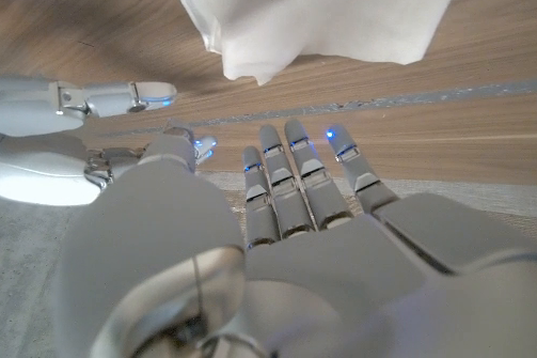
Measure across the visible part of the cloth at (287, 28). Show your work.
Actual size ~ 19.9 cm
Edges: (198, 28), (435, 28)
Size in the image = 435 - 198 = 237 px
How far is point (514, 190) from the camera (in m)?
0.402
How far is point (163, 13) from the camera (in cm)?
22.8
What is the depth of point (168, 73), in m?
0.319
